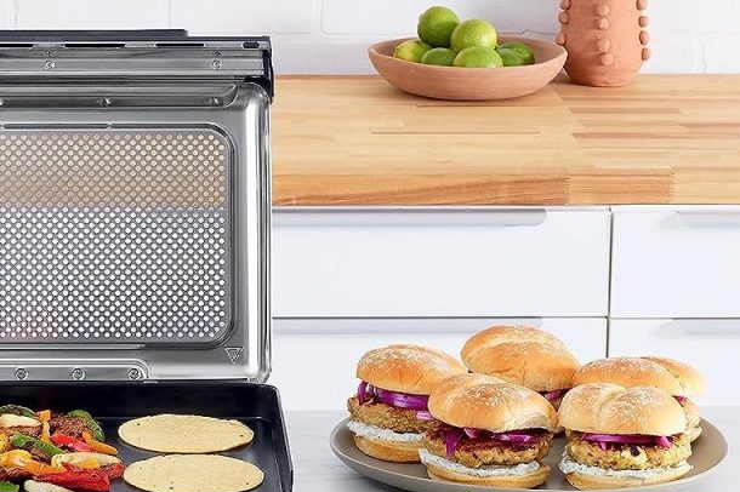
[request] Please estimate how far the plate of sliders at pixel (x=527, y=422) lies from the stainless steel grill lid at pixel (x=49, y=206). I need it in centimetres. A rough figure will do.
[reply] Around 42 cm.
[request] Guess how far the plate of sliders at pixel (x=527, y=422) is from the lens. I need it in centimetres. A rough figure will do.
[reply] Looks like 210 cm.
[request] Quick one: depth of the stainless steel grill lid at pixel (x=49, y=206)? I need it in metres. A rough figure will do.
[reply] 2.19 m or so.
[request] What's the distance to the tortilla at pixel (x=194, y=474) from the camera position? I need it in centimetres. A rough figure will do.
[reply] Roughly 197 cm from the viewpoint.
